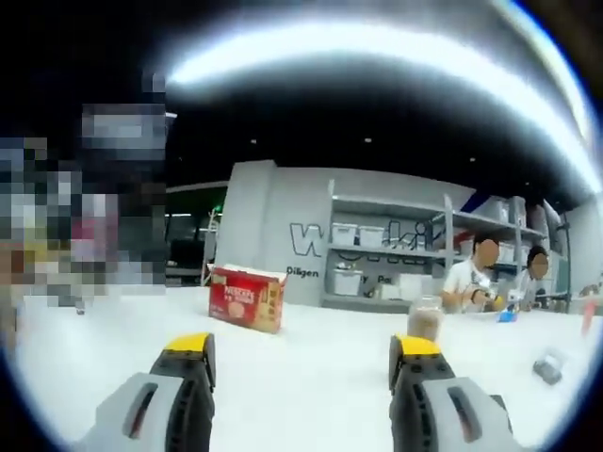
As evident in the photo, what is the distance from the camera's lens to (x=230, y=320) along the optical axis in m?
0.450

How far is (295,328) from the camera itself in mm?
476

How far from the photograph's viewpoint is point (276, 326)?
1.414 feet

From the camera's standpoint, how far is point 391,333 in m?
0.433

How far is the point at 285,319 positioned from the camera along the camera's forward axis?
0.541 metres

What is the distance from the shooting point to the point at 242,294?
0.446 meters

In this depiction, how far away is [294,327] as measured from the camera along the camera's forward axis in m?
0.481

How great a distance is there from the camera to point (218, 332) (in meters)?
0.384

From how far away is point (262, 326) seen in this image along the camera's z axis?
16.84 inches
